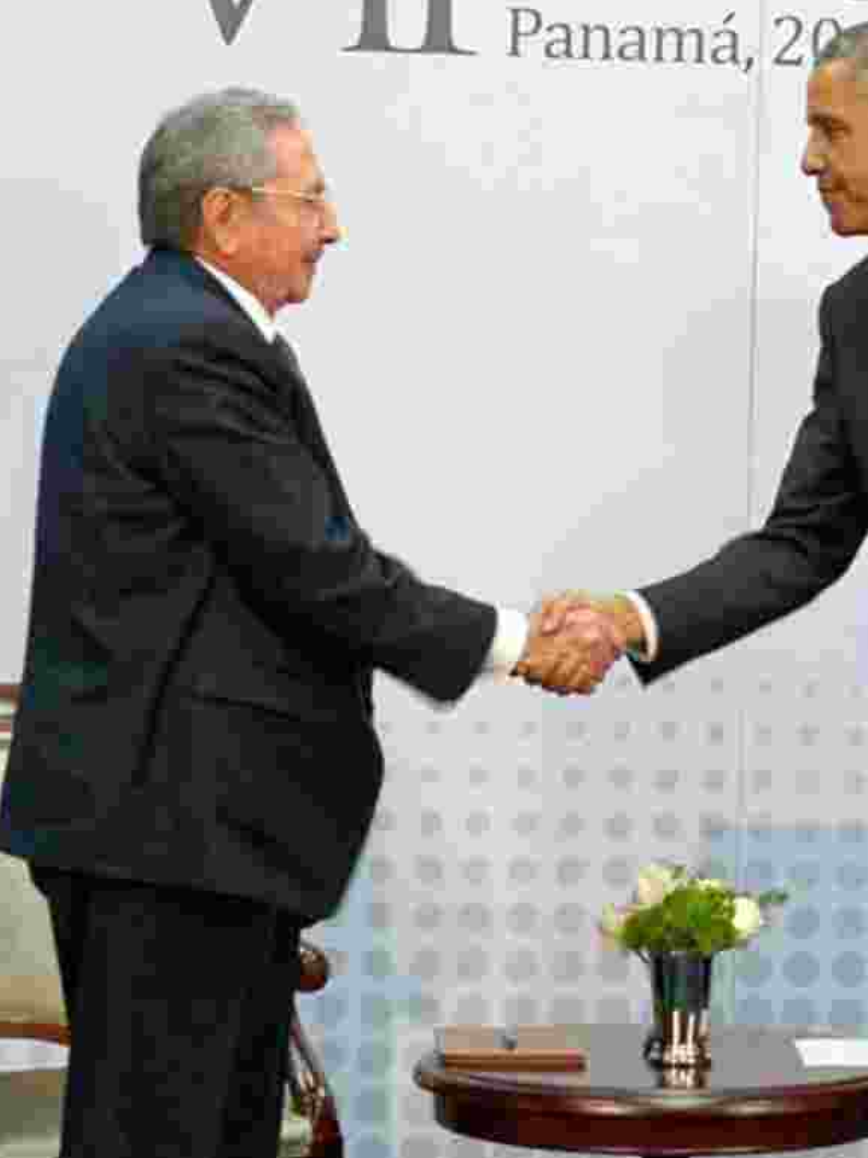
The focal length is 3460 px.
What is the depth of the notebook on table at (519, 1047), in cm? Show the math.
Endpoints: (434, 1051), (584, 1051)
Real size: about 19.7 cm
Apparent size = 584 - 434 = 150 px
Distance from the camera = focal length * real size / apparent size = 3460 * 19.7 / 150 = 454.4 cm
